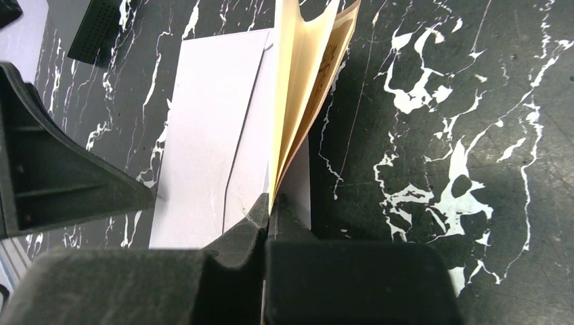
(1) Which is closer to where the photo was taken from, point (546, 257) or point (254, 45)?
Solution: point (546, 257)
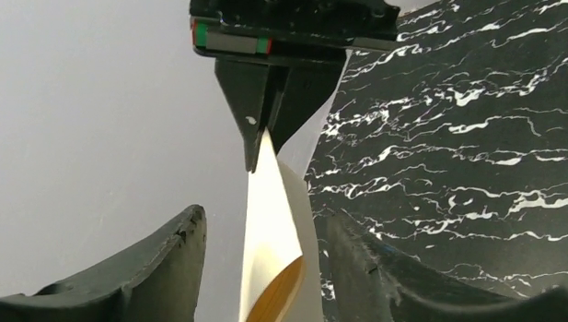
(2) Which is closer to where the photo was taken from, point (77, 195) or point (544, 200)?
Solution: point (544, 200)
